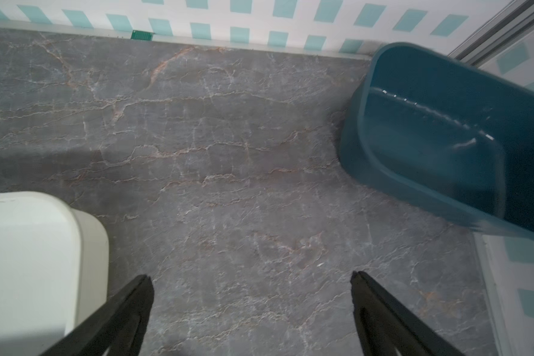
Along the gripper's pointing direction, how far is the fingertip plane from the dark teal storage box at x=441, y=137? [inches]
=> 8.8 inches ahead.
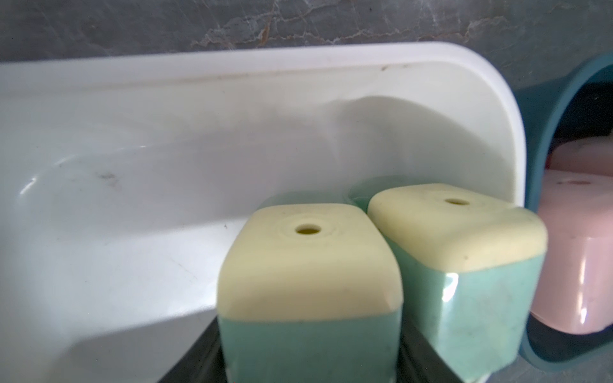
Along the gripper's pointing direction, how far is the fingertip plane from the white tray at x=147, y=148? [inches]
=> 1.8 inches ahead.
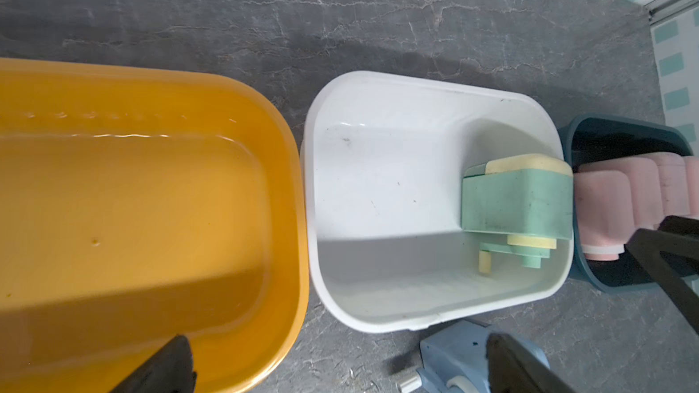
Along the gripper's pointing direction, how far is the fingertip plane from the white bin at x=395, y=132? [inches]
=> 8.2 inches ahead.
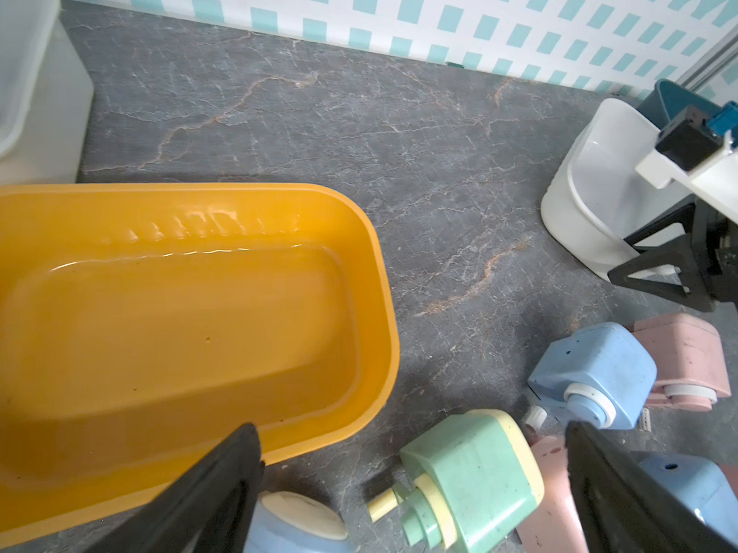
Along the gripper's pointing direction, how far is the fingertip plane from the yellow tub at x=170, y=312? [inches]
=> 4.9 inches ahead.
